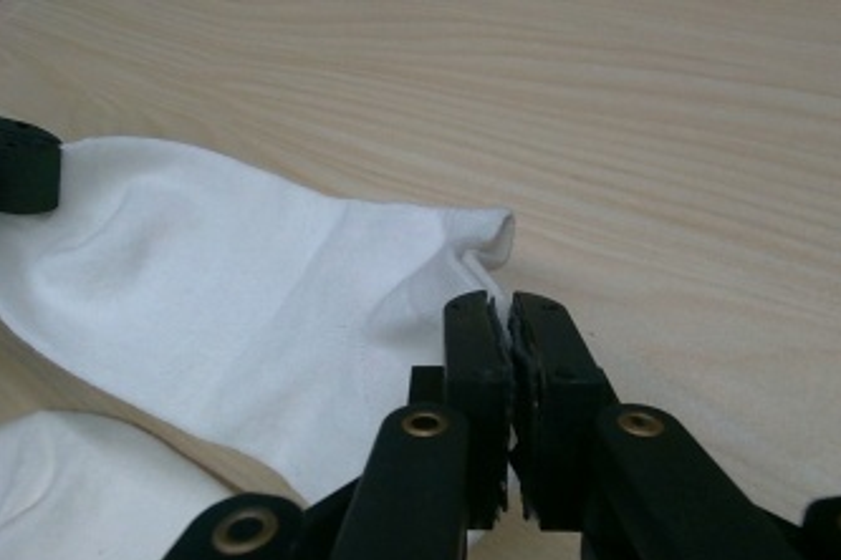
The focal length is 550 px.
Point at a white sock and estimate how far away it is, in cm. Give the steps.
Position in the image: (233, 296)
Edge pixels: (195, 436), (250, 166)
Apparent span = sqrt((250 - 195)^2 + (436 - 166)^2) = 276 px
Actual span: about 9.0 cm
Depth = focal length * actual span / apparent span = 550 * 9.0 / 276 = 17.9 cm
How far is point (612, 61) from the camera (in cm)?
23.0
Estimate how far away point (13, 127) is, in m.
0.171
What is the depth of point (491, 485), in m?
0.078
